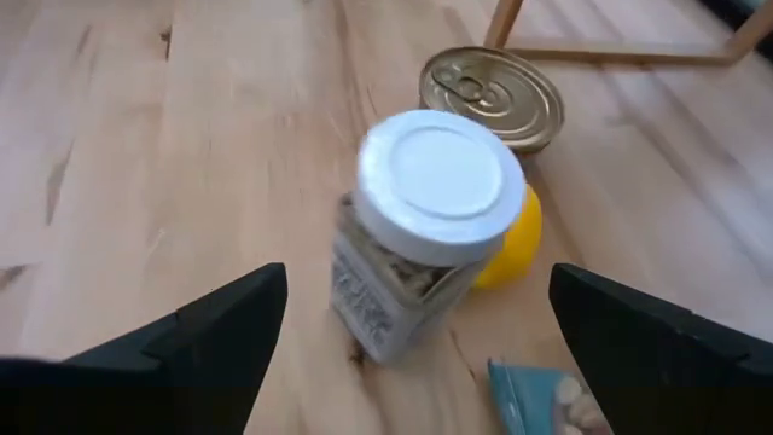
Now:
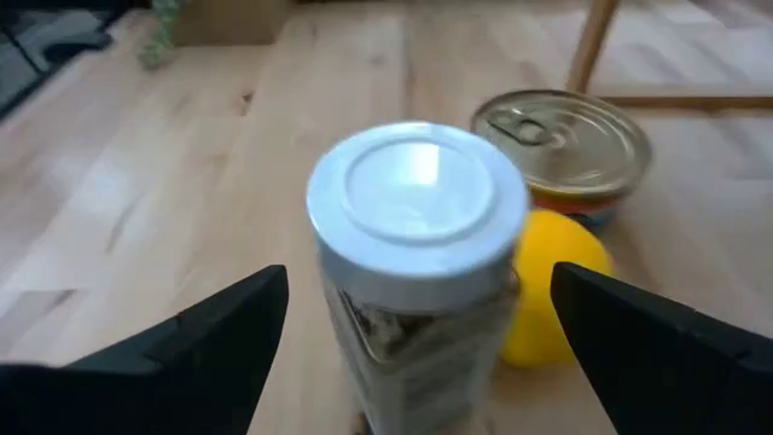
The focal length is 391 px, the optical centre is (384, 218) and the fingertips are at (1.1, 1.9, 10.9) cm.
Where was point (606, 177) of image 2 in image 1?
[529, 131]
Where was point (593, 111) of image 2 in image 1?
[519, 71]
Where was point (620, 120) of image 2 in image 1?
[541, 80]
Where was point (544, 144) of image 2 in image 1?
[481, 101]
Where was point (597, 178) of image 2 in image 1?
[521, 132]
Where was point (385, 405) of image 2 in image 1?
[399, 332]
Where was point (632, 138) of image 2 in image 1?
[549, 97]
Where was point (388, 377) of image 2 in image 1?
[413, 312]
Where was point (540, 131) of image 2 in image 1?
[477, 88]
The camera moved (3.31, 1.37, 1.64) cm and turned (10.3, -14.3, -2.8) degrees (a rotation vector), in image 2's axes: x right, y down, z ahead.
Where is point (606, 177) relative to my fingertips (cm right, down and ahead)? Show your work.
Match in image 1: (529, 131)
Lens distortion: small
Without the rotation = (529, 131) rotated by (-10.3, 14.3, 2.8) degrees = (652, 207)
Shift in x = 652 - 606 = 46 px
Pixels from centre = 652 - 384 = 268 px
Depth = (focal length · move right - pixels from centre · move ahead) / shift = (391 · 3.31 - 268 · 1.64) / 46 = (1294.21 - 439.52) / 46 = 854.69 / 46 = 18.6 cm
Right of the camera = (x - centre x) · depth / focal length = (606 - 384) · 18.6 / 391 = 10.6 cm
Down from the camera = (y - centre y) · depth / focal length = (177 - 218) · 18.6 / 391 = -2.0 cm
Offset = (right, down, depth) - fingertips = (10.6, -2.0, 18.6) - (1.1, 1.9, 10.9) = (9.5, -3.9, 7.7) cm
Would closing now pinch that exact spot? no
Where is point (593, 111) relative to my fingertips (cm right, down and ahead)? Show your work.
Match in image 1: (519, 71)
Lens distortion: small
Without the rotation = (519, 71) rotated by (-10.3, 14.3, 2.8) degrees = (637, 143)
Shift in x = 637 - 593 = 44 px
Pixels from centre = 637 - 384 = 253 px
Depth = (focal length · move right - pixels from centre · move ahead) / shift = (391 · 3.31 - 253 · 1.64) / 44 = (1294.21 - 414.92) / 44 = 879.29 / 44 = 20.0 cm
Right of the camera = (x - centre x) · depth / focal length = (593 - 384) · 20.0 / 391 = 10.7 cm
Down from the camera = (y - centre y) · depth / focal length = (111 - 218) · 20.0 / 391 = -5.5 cm
Offset = (right, down, depth) - fingertips = (10.7, -5.5, 20.0) - (1.1, 1.9, 10.9) = (9.6, -7.4, 9.1) cm
Would closing now pinch that exact spot? no
